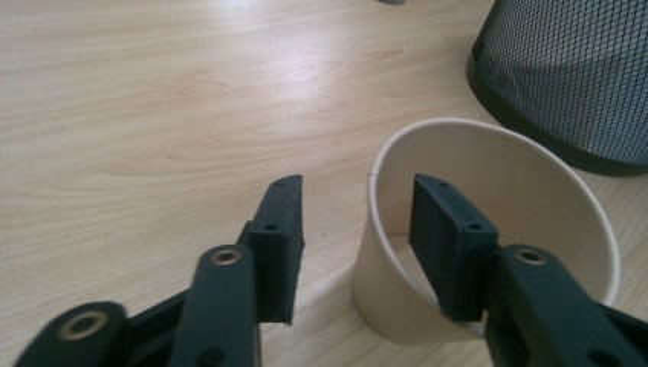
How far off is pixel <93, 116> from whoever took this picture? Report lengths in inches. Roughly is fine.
About 8 inches.

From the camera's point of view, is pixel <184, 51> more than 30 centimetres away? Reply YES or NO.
NO.

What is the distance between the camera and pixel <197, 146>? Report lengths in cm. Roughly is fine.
About 20 centimetres.

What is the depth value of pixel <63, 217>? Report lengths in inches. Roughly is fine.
About 6 inches.

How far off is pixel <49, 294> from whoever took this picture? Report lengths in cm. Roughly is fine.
About 14 centimetres.

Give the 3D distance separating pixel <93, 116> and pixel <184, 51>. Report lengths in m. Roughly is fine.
About 0.09 metres.

